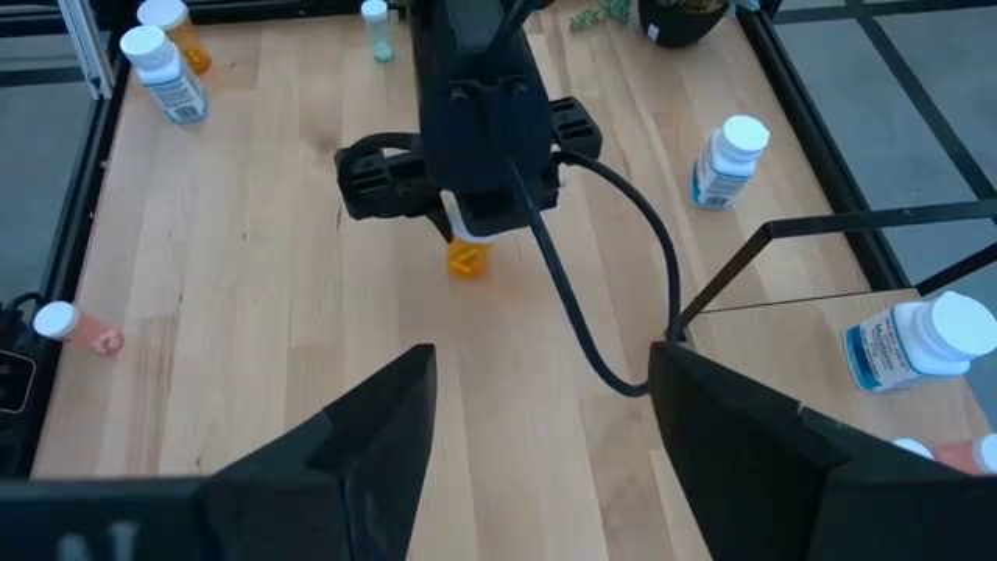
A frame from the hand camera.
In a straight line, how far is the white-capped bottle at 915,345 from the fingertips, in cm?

33.4 cm

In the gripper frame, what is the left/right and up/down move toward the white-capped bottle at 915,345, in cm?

25.8 cm to the right, then 9.7 cm down

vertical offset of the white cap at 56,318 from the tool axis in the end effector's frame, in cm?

10.1 cm down

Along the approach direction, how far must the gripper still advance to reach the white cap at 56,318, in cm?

23.6 cm

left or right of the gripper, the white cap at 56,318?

Left

